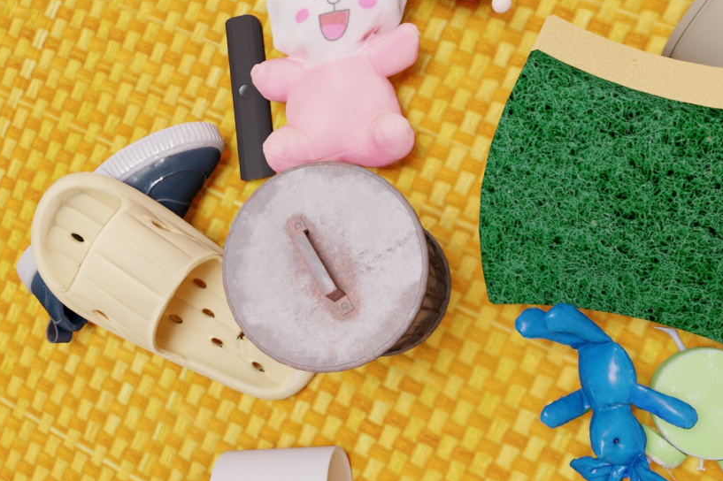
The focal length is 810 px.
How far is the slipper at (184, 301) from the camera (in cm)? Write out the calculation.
Edges: (36, 207), (310, 380)
True span across the view: about 25.6 cm
Apparent span = sqrt((310 - 36)^2 + (380 - 207)^2) = 324 px
Distance = focal length * true span / apparent span = 810 * 25.6 / 324 = 64.0 cm
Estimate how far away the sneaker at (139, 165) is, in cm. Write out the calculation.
Edges: (223, 140), (46, 335)
True span across the view: about 22.8 cm
Apparent span = sqrt((223 - 46)^2 + (335 - 140)^2) = 263 px
Distance = focal length * true span / apparent span = 810 * 22.8 / 263 = 70.2 cm
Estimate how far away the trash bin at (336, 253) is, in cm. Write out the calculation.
Edges: (222, 269), (449, 269)
True span across the view: about 16.2 cm
Apparent span = 449 - 222 = 227 px
Distance = focal length * true span / apparent span = 810 * 16.2 / 227 = 57.8 cm
